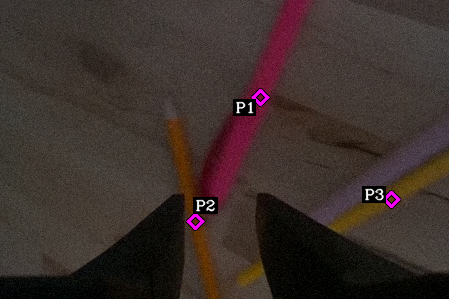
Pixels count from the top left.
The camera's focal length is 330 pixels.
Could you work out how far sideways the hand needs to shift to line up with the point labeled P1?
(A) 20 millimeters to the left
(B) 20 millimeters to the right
(B)
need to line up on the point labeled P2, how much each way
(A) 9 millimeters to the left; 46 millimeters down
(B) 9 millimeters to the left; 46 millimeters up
(A)
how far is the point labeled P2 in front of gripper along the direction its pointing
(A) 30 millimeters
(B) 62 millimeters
(B)
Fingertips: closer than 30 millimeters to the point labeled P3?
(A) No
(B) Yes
(A)
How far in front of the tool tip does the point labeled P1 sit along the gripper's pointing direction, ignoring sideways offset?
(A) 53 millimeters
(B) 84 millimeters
(A)
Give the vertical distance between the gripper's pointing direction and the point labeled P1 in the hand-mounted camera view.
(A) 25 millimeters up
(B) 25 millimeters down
(A)
